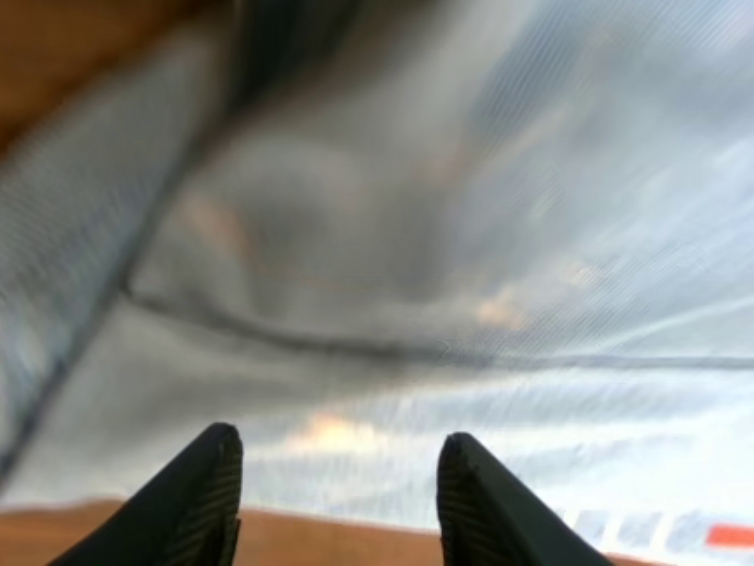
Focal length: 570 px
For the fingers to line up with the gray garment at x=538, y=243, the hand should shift 4 centimeters to the right.
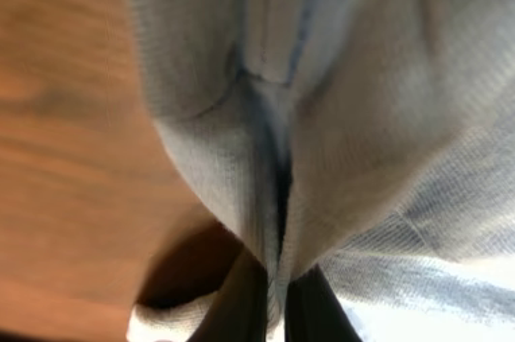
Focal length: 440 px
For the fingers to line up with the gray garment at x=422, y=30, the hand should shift 2 centimeters to the right.
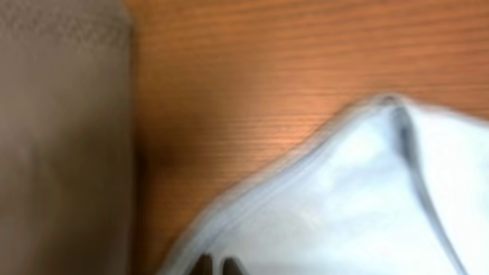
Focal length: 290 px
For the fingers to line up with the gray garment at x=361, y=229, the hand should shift 7 centimeters to the right.
